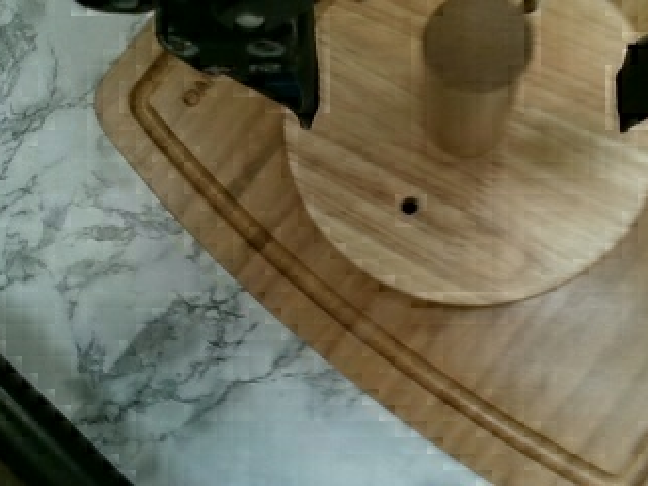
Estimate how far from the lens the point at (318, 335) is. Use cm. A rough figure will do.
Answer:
26 centimetres
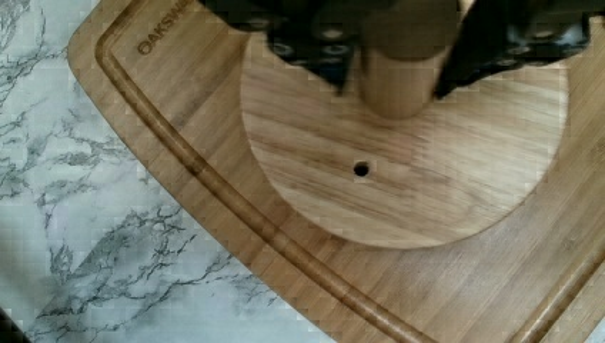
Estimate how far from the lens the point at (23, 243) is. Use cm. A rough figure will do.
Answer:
25 centimetres
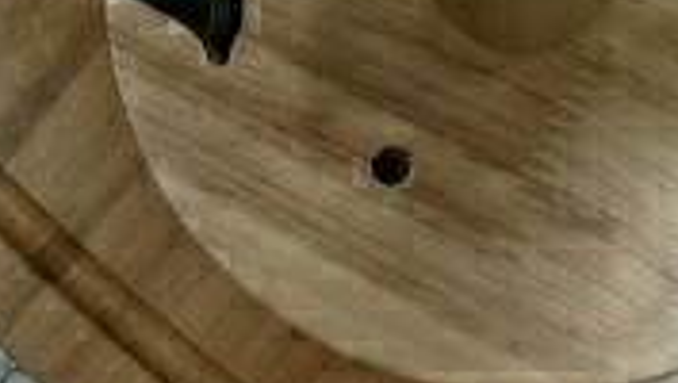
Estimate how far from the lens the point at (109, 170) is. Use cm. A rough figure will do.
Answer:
22 centimetres
